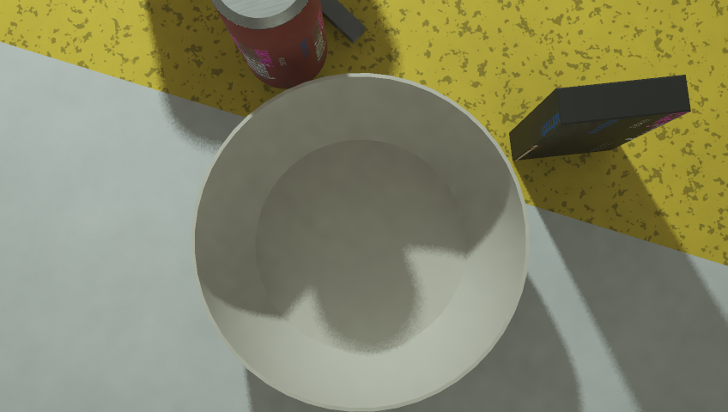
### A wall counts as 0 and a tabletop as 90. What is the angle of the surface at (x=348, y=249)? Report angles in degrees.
90°

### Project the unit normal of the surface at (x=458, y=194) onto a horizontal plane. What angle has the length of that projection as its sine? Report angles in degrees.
57°

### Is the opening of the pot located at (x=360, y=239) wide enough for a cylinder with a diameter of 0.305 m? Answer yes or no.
no

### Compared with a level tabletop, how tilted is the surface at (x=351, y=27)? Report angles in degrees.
0°

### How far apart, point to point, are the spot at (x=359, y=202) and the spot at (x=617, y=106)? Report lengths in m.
0.179 m

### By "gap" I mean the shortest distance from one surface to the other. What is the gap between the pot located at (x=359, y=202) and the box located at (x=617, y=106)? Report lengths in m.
0.020 m

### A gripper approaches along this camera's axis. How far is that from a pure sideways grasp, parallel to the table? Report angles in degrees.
85°

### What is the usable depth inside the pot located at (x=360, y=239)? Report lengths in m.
0.076 m

